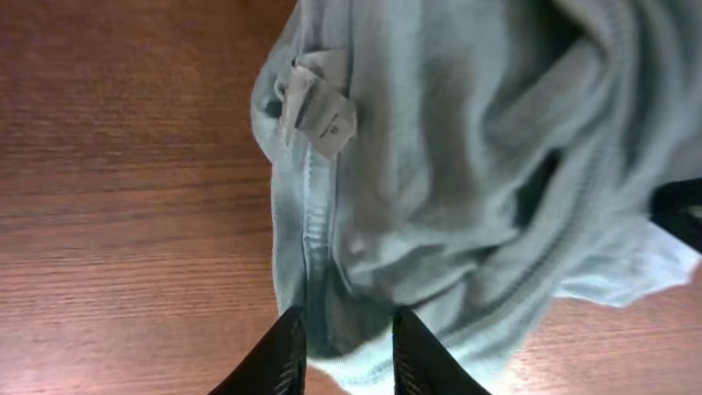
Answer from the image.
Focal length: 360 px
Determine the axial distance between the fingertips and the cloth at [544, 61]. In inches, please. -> about 1.4 inches
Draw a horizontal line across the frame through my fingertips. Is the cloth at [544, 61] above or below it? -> above
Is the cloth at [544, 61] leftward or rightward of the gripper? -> right
